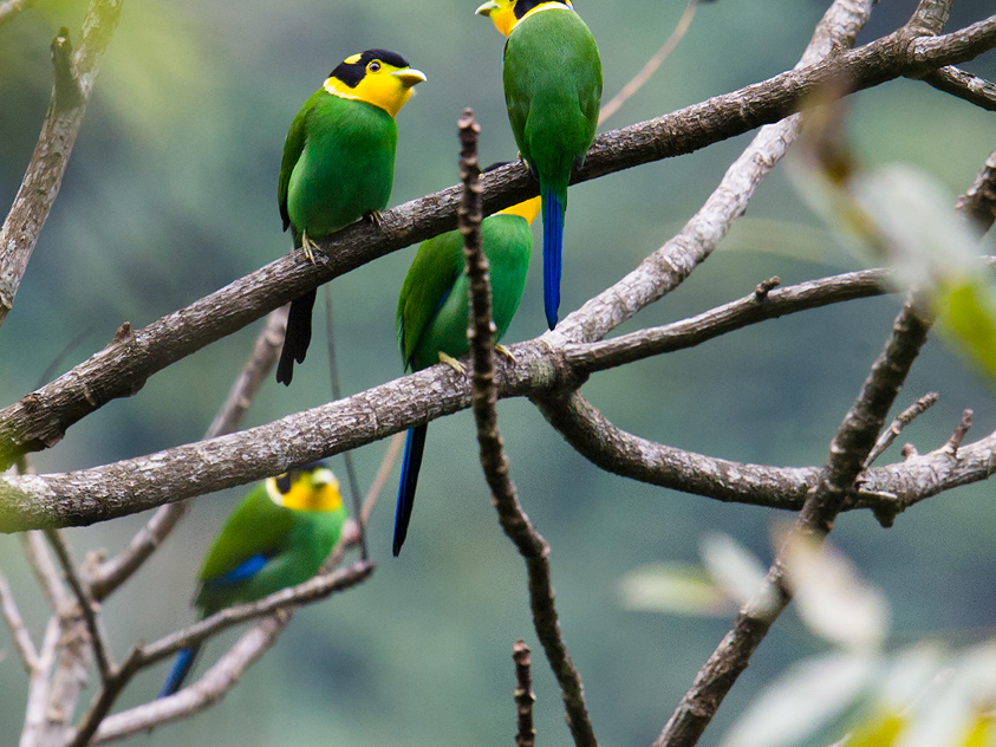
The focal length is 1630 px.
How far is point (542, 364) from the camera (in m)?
0.87
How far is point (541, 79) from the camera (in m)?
0.93
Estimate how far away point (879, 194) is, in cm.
44.5
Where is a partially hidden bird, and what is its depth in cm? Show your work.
Location: (449, 317)
Edges: (392, 547), (527, 200)
Size in pixels = sqrt((527 - 392)^2 + (547 - 200)^2) = 372 px
Physical size ≈ 24.5 cm
Distance from the camera = focal length * physical size / size in pixels = 1630 * 24.5 / 372 = 107.4 cm
